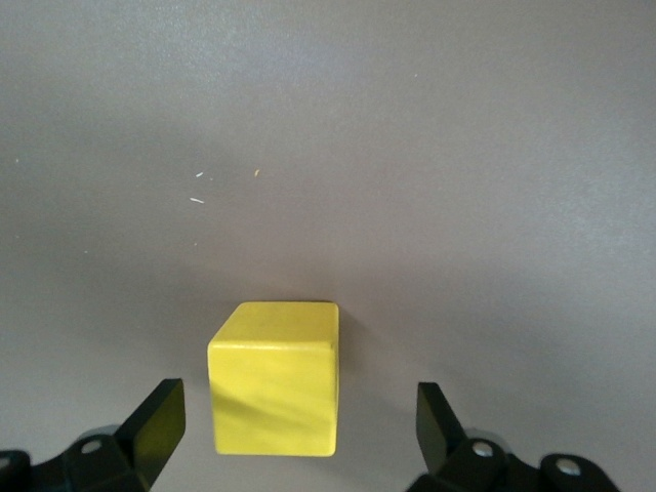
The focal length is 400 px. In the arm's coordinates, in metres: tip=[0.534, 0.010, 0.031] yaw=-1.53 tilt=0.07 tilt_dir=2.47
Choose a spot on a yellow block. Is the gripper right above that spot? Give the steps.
Yellow block: at (274, 392)
Where the gripper would land: (304, 391)
Offset right in the picture ≈ -0.011 m
Offset up in the picture ≈ 0.007 m
Picture right, in the arm's axes = (cos(yaw), sin(yaw)) = (cos(-1.53), sin(-1.53)) = (0.041, -0.999)
Picture up, in the arm's axes = (-sin(yaw), cos(yaw)) = (0.999, 0.041)
Move = offset right * picture right + offset up * picture up = -0.011 * (0.041, -0.999) + 0.007 * (0.999, 0.041) = (0.007, 0.011) m
New position = tip + move = (0.534, 0.010) + (0.007, 0.011) = (0.541, 0.021) m
Distance to move = sqrt(0.007^2 + 0.011^2) = 0.013 m
Lined up (within 0.02 m)? 0.013 < 0.02, so yes
